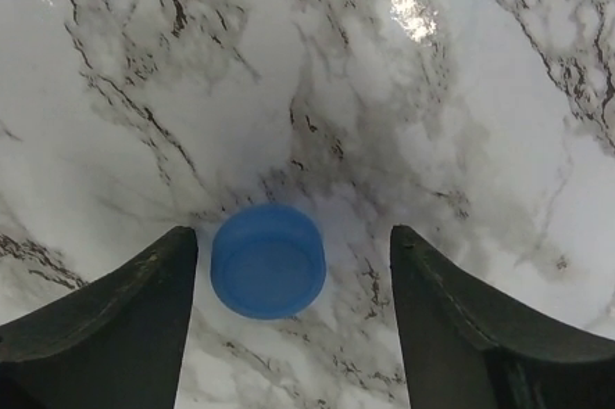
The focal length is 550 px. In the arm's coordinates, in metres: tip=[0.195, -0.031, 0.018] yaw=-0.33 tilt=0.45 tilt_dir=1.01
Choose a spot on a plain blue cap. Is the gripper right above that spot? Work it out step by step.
Plain blue cap: at (268, 262)
Going straight down, the gripper lands at: (291, 238)
Offset right in the image ≈ -0.007 m
Offset up in the image ≈ -0.001 m
Image right, in the arm's axes = (cos(yaw), sin(yaw)) = (cos(-0.33), sin(-0.33)) = (0.946, -0.324)
Image up, in the arm's axes = (-sin(yaw), cos(yaw)) = (0.324, 0.946)
Move = offset right * image right + offset up * image up = -0.007 * (0.946, -0.324) + (-0.001) * (0.324, 0.946) = (-0.007, 0.001) m
New position = tip + move = (0.195, -0.031) + (-0.007, 0.001) = (0.188, -0.030) m
Distance to move = sqrt((-0.007)^2 + 0.001^2) = 0.007 m
Lined up (within 0.02 m)? 0.007 < 0.02, so yes
